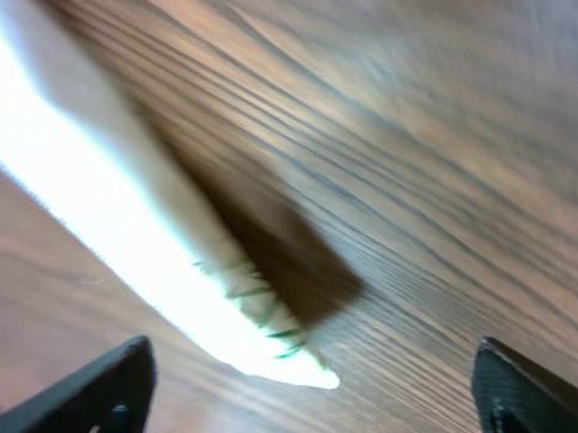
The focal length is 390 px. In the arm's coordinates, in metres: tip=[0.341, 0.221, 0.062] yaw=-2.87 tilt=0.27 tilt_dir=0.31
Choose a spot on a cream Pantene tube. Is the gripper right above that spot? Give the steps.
Cream Pantene tube: pixel (19, 88)
Going straight down, the gripper lands at: (358, 232)
Offset right in the picture ≈ -0.122 m
Offset up in the picture ≈ 0.054 m
Picture right, in the arm's axes = (cos(yaw), sin(yaw)) = (cos(-2.87), sin(-2.87)) = (-0.963, -0.268)
Picture up, in the arm's axes = (-sin(yaw), cos(yaw)) = (0.268, -0.963)
Move = offset right * picture right + offset up * picture up = -0.122 * (-0.963, -0.268) + 0.054 * (0.268, -0.963) = (0.132, -0.019) m
Goal = tip + move = (0.341, 0.221) + (0.132, -0.019) = (0.473, 0.202) m
Distance to move = sqrt(0.132^2 + (-0.019)^2) = 0.133 m
Lined up (within 0.02 m)? 0.133 >= 0.02, so no
